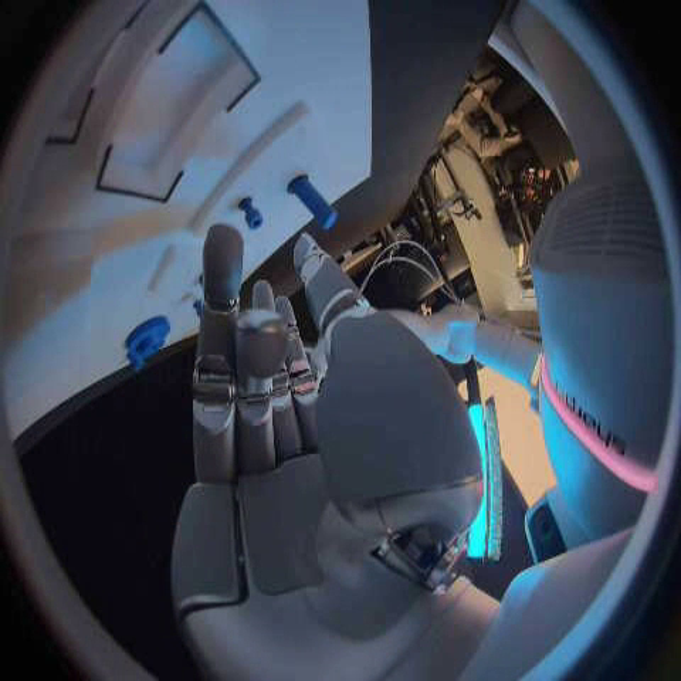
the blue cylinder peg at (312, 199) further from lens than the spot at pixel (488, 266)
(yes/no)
No
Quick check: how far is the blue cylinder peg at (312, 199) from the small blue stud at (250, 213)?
0.053 m
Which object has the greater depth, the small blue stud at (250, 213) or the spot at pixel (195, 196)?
The small blue stud at (250, 213)
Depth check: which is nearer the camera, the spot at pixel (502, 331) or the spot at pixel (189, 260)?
The spot at pixel (189, 260)
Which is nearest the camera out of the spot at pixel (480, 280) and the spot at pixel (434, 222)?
The spot at pixel (434, 222)
